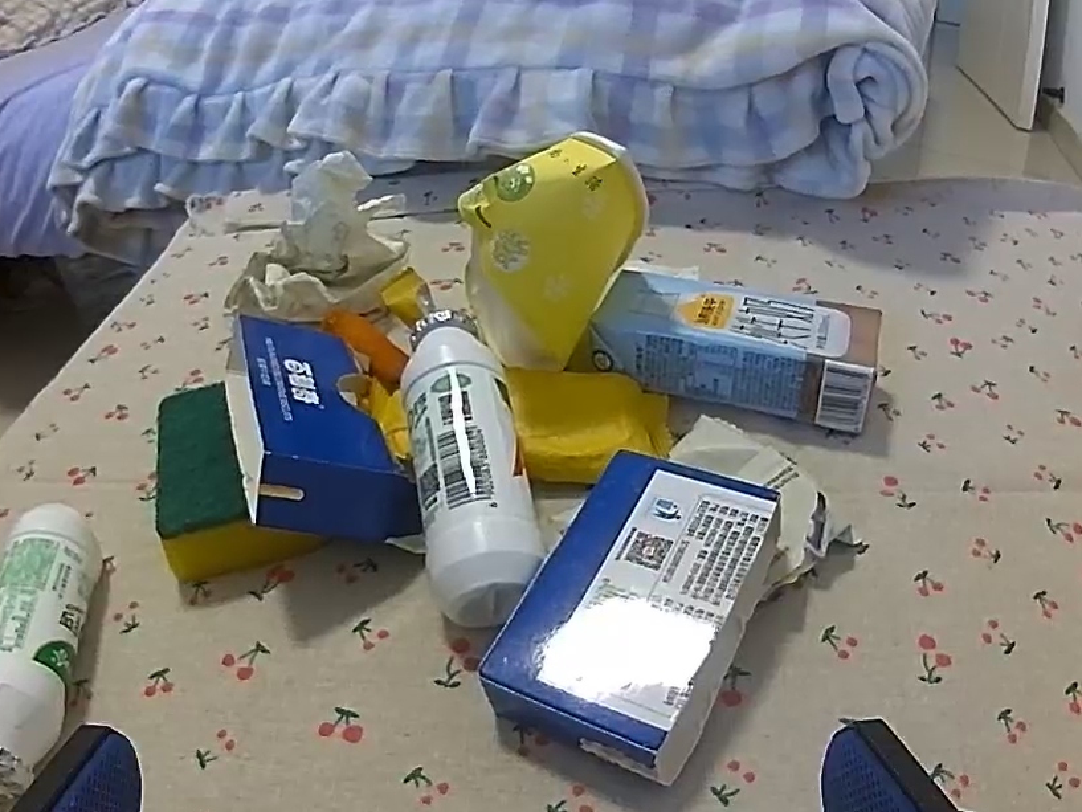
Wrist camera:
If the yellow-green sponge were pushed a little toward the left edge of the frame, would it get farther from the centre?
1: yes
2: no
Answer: 1
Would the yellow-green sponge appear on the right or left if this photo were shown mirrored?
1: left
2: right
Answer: 2
